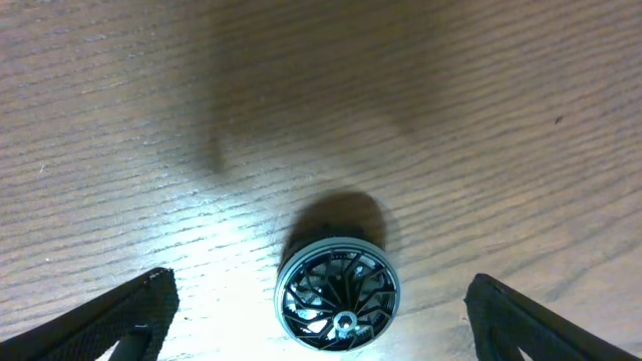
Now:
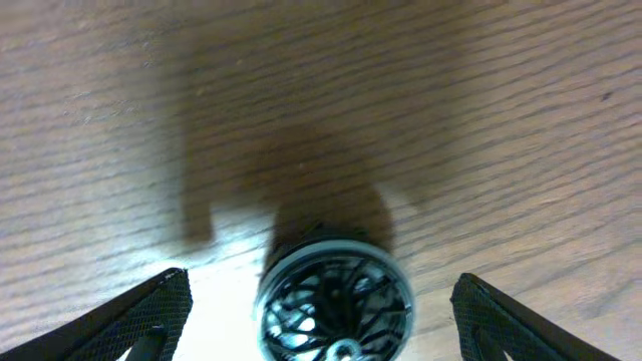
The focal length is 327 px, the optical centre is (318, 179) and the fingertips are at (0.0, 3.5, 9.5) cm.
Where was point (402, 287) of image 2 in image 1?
[392, 273]
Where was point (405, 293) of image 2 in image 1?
[394, 278]
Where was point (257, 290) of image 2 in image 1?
[276, 277]
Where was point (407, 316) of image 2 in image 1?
[396, 296]
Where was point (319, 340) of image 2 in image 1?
[326, 312]
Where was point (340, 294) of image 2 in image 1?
[342, 278]
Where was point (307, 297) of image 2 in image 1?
[317, 280]
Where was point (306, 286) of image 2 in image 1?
[316, 272]
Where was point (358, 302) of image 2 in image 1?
[356, 284]
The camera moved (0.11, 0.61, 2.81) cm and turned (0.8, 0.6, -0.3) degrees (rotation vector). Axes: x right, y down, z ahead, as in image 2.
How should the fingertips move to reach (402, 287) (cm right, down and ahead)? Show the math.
Match in image 1: (392, 273)
Lens distortion: small
Without the rotation = (392, 273) rotated by (-0.8, -0.6, 0.3) degrees = (388, 278)
Parallax in x = 388 - 402 = -14 px
Pixels from centre = 388 - 318 = 70 px
Depth = (focal length * move right - pixels from centre * move ahead) / parallax = (327 * 0.11 - 70 * 2.81) / (-14) = (35.97 - 196.7) / (-14) = -160.73 / (-14) = 11.5 cm
Right of the camera = (x - centre x) * depth / focal length = (402 - 318) * 11.5 / 327 = 3.0 cm
Down from the camera = (y - centre y) * depth / focal length = (287 - 179) * 11.5 / 327 = 3.8 cm
From the fingertips = (right, down, depth) - fingertips = (3.0, 3.8, 11.5) - (0.0, 3.5, 9.5) = (3.0, 0.3, 2.0) cm
Between the fingers? no
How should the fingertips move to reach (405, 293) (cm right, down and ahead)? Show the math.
Match in image 1: (394, 278)
Lens distortion: small
Without the rotation = (394, 278) rotated by (-0.8, -0.6, 0.3) degrees = (390, 283)
Parallax in x = 390 - 405 = -15 px
Pixels from centre = 390 - 318 = 72 px
Depth = (focal length * move right - pixels from centre * move ahead) / parallax = (327 * 0.11 - 72 * 2.81) / (-15) = (35.97 - 202.32) / (-15) = -166.35 / (-15) = 11.1 cm
Right of the camera = (x - centre x) * depth / focal length = (405 - 318) * 11.1 / 327 = 3.0 cm
Down from the camera = (y - centre y) * depth / focal length = (293 - 179) * 11.1 / 327 = 3.9 cm
From the fingertips = (right, down, depth) - fingertips = (3.0, 3.9, 11.1) - (0.0, 3.5, 9.5) = (3.0, 0.4, 1.6) cm
Between the fingers? maybe
